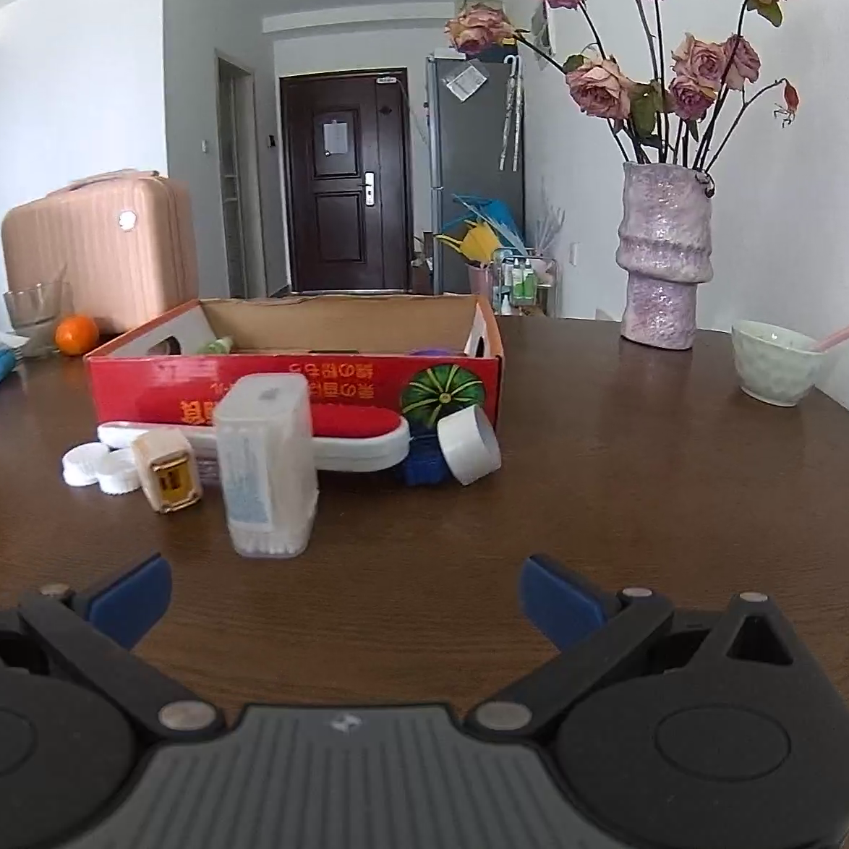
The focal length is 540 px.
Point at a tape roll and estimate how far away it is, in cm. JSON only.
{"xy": [468, 442], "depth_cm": 31.5}
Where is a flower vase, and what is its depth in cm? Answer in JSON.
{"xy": [665, 230], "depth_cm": 54.0}
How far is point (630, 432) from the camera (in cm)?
39.4
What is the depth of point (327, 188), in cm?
457.5
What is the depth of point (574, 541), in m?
0.276
